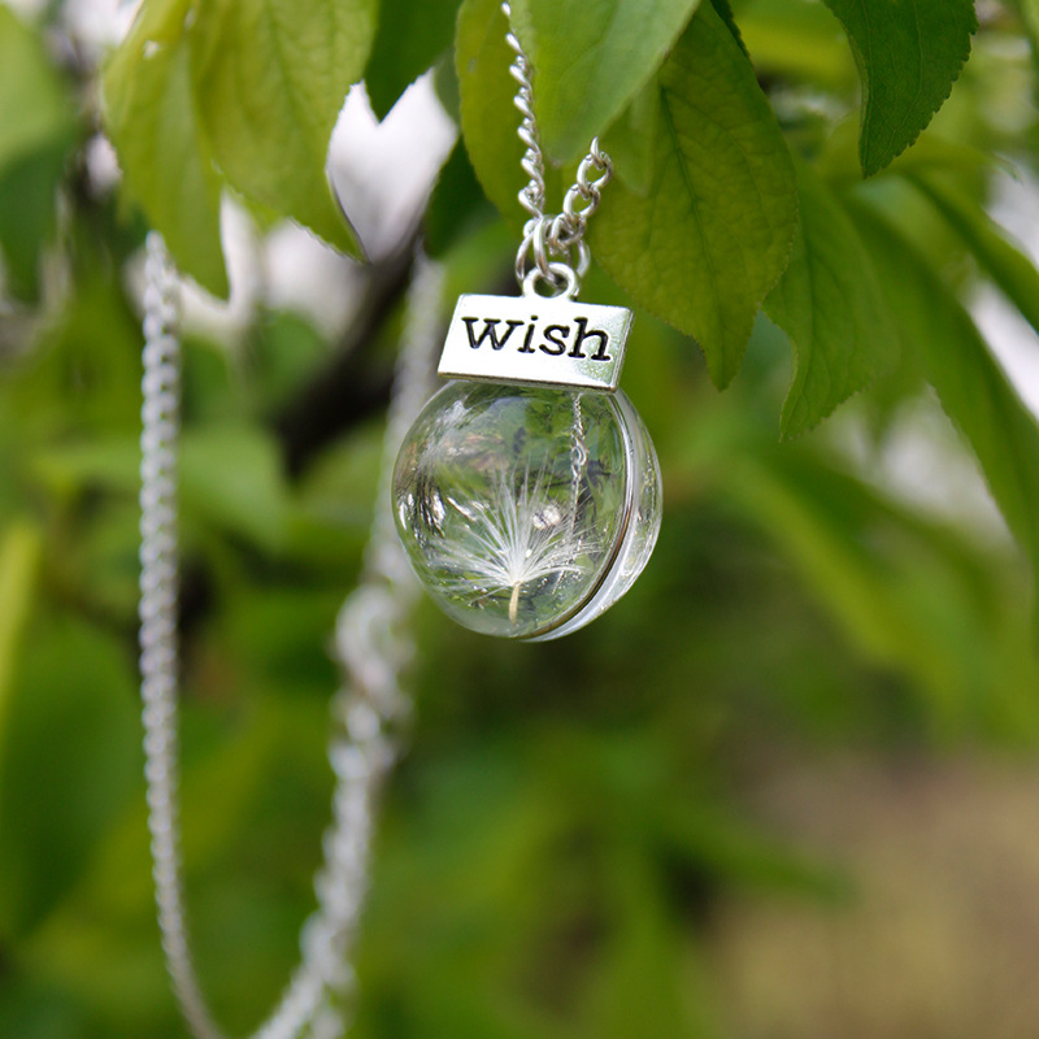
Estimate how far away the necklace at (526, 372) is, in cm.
22.8
